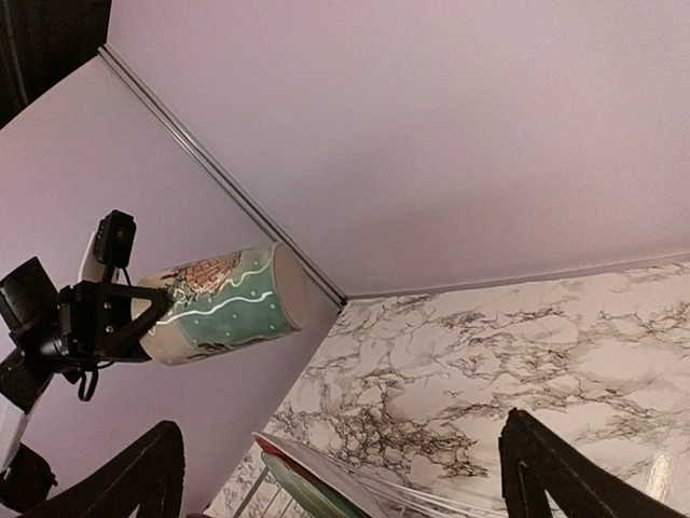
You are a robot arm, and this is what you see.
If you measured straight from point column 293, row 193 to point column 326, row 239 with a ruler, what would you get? 13.4 cm
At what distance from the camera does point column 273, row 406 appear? 88.4 cm
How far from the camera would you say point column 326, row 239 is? 86.0 cm
